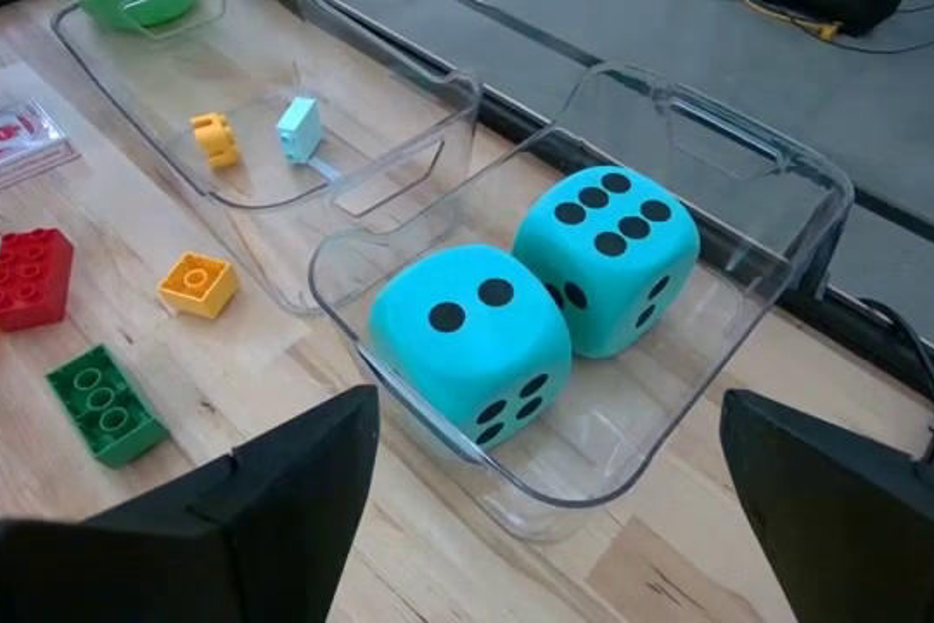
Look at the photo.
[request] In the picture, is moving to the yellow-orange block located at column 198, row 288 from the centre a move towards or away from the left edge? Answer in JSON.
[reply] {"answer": "towards"}
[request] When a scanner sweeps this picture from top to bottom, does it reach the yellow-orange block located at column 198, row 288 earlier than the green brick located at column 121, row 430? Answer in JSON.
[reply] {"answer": "yes"}
